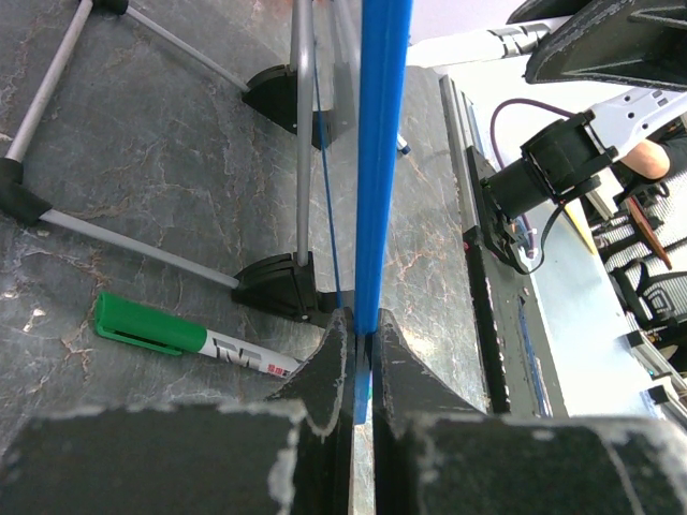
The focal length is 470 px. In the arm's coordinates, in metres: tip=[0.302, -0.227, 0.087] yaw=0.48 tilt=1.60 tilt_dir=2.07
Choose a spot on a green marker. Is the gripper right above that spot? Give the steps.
Green marker: at (132, 324)
Where the gripper would land: (231, 399)
Error right in the picture ≈ -0.050 m
Error up in the picture ≈ 0.010 m
Picture right, in the arm's axes = (cos(yaw), sin(yaw)) = (cos(0.48), sin(0.48)) = (0.887, 0.462)
Picture up, in the arm's axes = (-sin(yaw), cos(yaw)) = (-0.462, 0.887)
Move = error right × picture right + error up × picture up = -0.050 × (0.887, 0.462) + 0.010 × (-0.462, 0.887) = (-0.049, -0.014) m
Target = tip + move = (0.302, -0.227) + (-0.049, -0.014) = (0.253, -0.241) m
Distance to move = √((-0.049)² + (-0.014)²) = 0.051 m
Lined up (within 0.02 m)? 0.051 ≥ 0.02, so no
